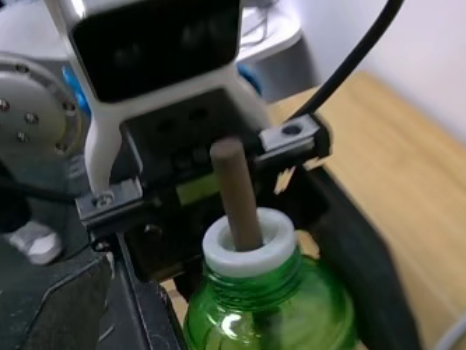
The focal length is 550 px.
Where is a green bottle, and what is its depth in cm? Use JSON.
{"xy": [270, 343], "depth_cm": 11.8}
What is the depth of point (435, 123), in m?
0.505
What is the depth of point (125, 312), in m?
0.140
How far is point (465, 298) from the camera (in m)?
0.334
